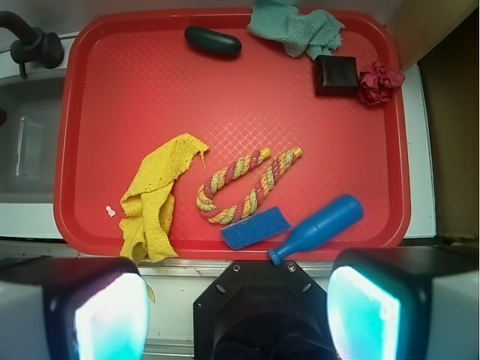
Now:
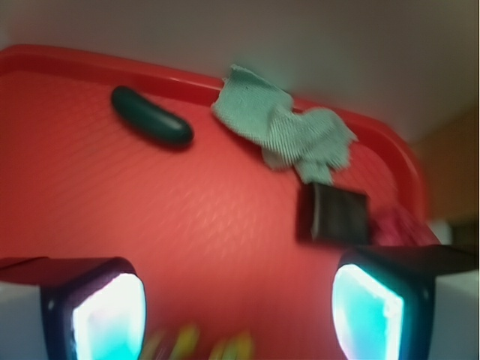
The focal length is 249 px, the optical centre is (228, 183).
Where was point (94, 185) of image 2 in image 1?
[189, 89]
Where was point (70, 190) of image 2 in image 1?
[176, 95]
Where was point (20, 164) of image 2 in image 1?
[142, 88]
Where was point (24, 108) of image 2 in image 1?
[131, 55]
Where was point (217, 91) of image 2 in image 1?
[250, 15]
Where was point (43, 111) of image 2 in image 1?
[144, 54]
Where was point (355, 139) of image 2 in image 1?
[343, 26]
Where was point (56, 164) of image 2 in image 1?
[164, 83]
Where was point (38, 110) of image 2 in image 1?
[141, 55]
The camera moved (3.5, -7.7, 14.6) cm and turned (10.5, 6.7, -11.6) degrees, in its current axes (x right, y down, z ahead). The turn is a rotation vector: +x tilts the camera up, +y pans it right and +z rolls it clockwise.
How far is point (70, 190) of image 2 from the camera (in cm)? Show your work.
In image 1: (176, 95)
Lens distortion: too large to triangulate
Estimated depth ≈ 18.5 cm
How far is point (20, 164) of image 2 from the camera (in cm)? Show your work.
In image 1: (142, 88)
Lens distortion: too large to triangulate
Estimated depth ≈ 18.5 cm
